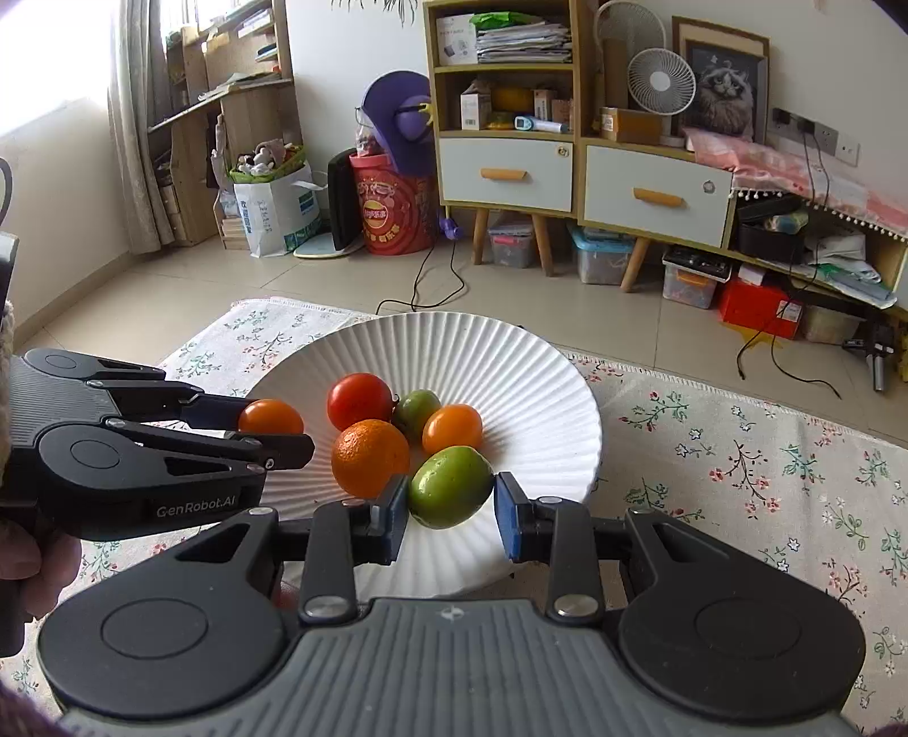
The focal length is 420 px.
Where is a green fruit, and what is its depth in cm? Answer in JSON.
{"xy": [452, 485], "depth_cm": 13.1}
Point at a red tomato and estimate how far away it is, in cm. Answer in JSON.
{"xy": [357, 397], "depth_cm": 22.9}
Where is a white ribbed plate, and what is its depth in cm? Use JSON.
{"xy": [537, 407], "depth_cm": 23.2}
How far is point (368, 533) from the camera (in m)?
0.092
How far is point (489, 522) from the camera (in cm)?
18.3
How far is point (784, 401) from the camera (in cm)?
68.2
